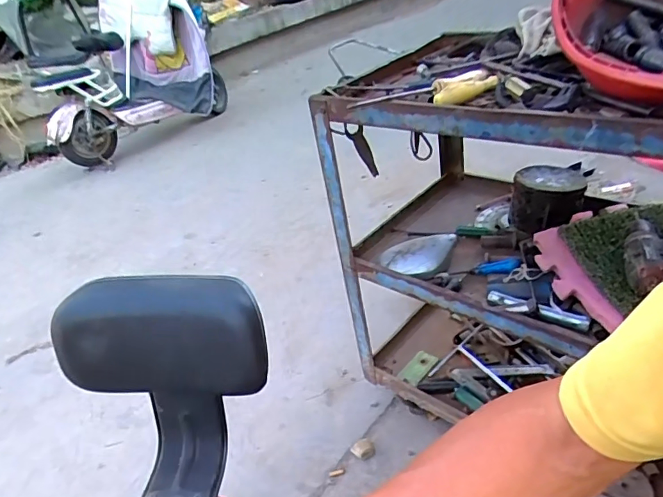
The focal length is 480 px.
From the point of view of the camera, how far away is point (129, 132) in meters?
2.409

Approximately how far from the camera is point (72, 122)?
7.188ft

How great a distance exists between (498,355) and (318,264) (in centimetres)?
72.9

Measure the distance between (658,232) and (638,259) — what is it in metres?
0.123

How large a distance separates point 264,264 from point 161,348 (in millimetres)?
1313

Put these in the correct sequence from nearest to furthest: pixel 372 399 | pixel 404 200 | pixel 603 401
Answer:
1. pixel 603 401
2. pixel 372 399
3. pixel 404 200

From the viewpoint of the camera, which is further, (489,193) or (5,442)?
(5,442)

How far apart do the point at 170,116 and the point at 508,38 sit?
207.2 cm

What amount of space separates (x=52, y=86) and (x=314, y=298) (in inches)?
59.79

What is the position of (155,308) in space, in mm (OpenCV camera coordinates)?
(-140, 48, 382)

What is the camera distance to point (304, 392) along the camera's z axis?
1168mm

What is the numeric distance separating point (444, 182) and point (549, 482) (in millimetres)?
841

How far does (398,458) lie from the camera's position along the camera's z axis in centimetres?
100.2

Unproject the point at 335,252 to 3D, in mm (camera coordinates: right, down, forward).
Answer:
(14, 13, 1731)

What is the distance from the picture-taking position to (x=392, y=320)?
1377 millimetres

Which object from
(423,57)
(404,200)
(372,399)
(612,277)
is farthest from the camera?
(404,200)

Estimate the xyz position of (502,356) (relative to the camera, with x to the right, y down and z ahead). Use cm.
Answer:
(37.9, 23.9, 106.5)

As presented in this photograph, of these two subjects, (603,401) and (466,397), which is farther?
(466,397)

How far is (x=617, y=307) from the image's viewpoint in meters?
0.662

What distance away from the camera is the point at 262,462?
1036 millimetres

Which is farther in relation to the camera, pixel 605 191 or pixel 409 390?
pixel 605 191

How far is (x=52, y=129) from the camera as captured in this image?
2.238m

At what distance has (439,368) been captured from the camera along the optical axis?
102.7 cm
